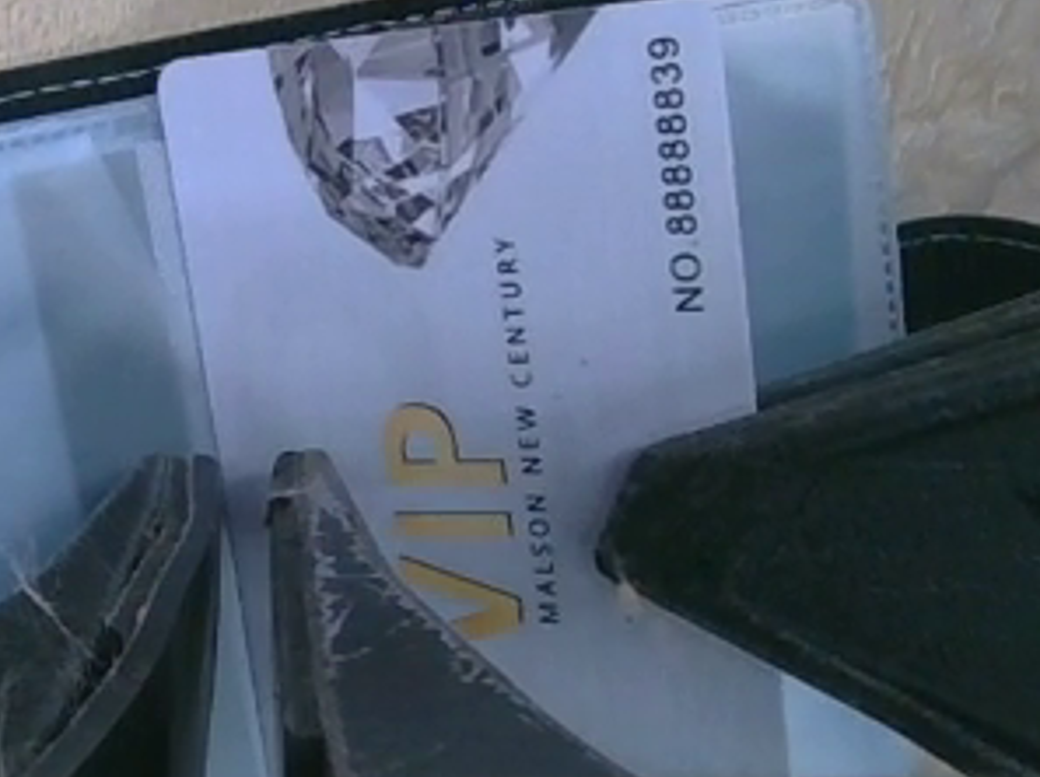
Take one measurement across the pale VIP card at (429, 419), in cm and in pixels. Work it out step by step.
Physical size: about 5.2 cm
Endpoints: (220, 441), (749, 388)
Size in the image = sqrt((749 - 220)^2 + (441 - 388)^2) = 532 px
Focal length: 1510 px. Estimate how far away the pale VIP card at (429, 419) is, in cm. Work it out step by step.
Distance = focal length * physical size / size in the image = 1510 * 5.2 / 532 = 14.8 cm
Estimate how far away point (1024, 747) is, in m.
0.122
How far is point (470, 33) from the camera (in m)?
0.142
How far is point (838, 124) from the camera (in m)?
0.148
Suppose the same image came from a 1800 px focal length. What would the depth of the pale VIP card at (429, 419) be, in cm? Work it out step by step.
Distance = focal length * physical size / size in the image = 1800 * 5.2 / 532 = 17.6 cm
